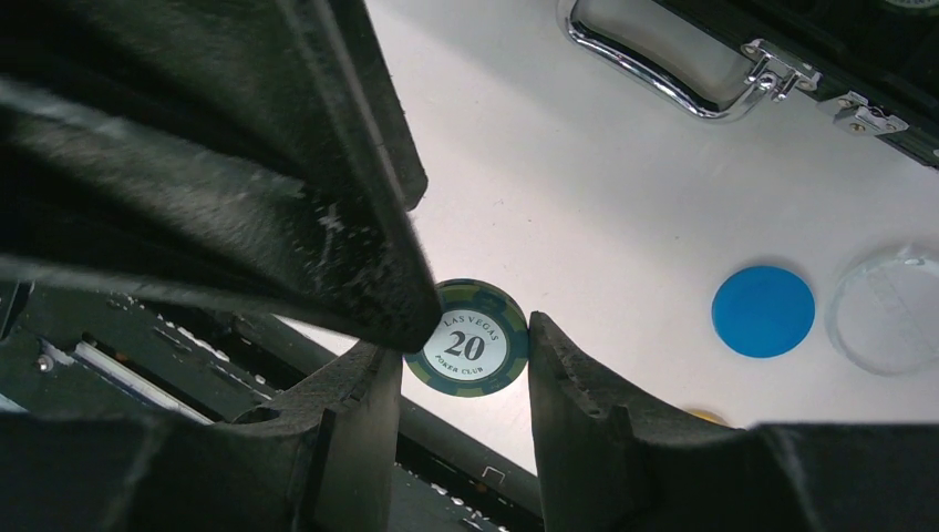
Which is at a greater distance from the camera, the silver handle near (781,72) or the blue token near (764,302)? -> the blue token
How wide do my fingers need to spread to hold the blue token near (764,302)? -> about 0.052 meters
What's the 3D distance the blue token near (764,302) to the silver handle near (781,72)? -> about 0.116 meters
